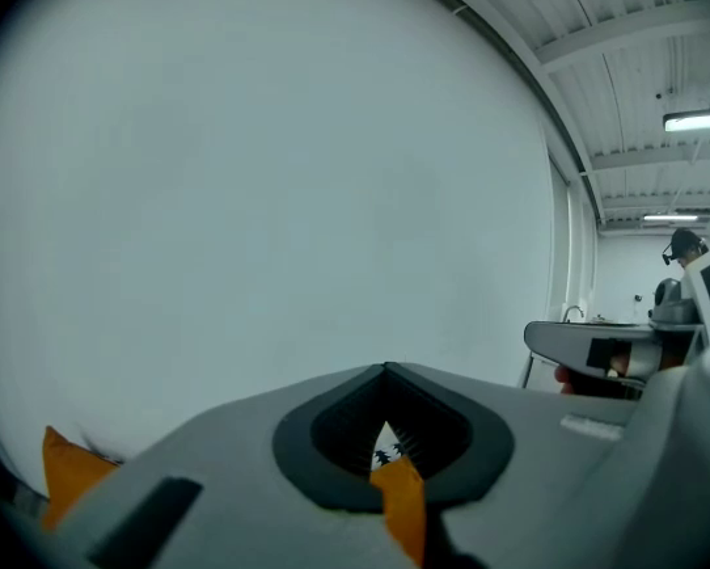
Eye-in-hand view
How far is the spot at pixel (x=280, y=234) from me, looking through this camera (millimetres)? No need to be exact. Reply in plain English. Answer: Measured from the camera, the spot at pixel (x=280, y=234) is 365 mm away.
Judging from the image, how far is the spot at pixel (x=472, y=257) from the spot at pixel (x=375, y=299) (millimetres)? No need to be exact. Reply in plain English. Answer: As the crow flies, the spot at pixel (x=472, y=257) to the spot at pixel (x=375, y=299) is 372 mm.
depth from camera for the spot at pixel (x=375, y=299)
Use millimetres. No need to be exact. Reply in plain English. Answer: Relative to the camera, the spot at pixel (x=375, y=299) sits at a depth of 455 mm.
The spot at pixel (x=529, y=123) — depth (millimetres)? No need to be exact. Reply in plain English. Answer: From the lens, the spot at pixel (x=529, y=123) is about 743 mm away.
camera distance: the spot at pixel (x=328, y=274) less than the spot at pixel (x=456, y=161)? Answer: Yes.
For the log: distance between the spot at pixel (x=301, y=244) and the spot at pixel (x=456, y=161) (millimetres)? No need to be exact. Reply in plain English. Answer: The straight-line distance between the spot at pixel (x=301, y=244) and the spot at pixel (x=456, y=161) is 537 mm.
i need the depth for the spot at pixel (x=472, y=257)
Use millimetres. No need to be exact. Reply in plain English. Answer: The depth of the spot at pixel (x=472, y=257) is 571 mm.
